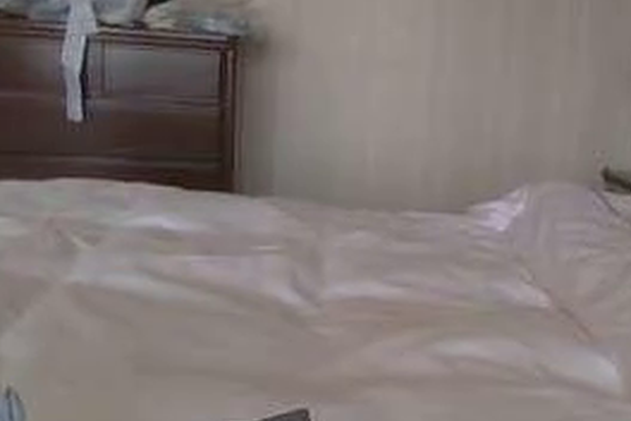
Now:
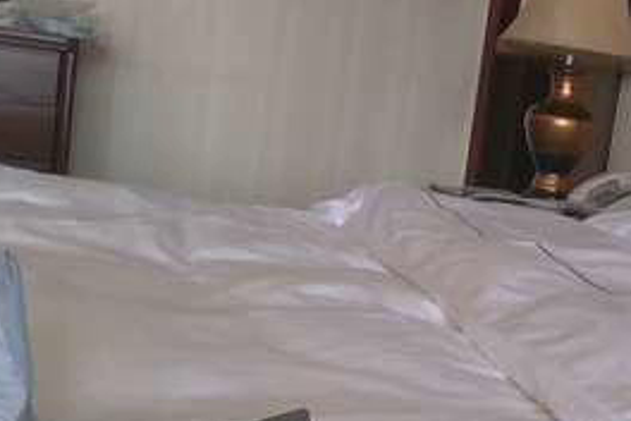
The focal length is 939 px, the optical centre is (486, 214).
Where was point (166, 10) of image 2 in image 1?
out of view
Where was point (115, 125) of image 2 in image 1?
[280, 119]
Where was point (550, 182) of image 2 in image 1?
out of view
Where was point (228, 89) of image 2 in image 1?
[389, 75]
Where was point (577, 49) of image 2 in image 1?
out of view
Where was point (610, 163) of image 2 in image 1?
out of view
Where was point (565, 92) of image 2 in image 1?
out of view
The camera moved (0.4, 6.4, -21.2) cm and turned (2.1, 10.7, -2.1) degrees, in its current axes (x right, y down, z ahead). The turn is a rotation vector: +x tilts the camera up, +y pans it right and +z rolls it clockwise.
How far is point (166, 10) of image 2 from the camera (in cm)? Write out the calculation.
Match in image 1: out of view, so can't triangulate
Estimated depth: about 356.7 cm
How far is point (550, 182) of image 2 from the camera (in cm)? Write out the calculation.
Match in image 1: out of view, so can't triangulate
Estimated depth: about 277.3 cm
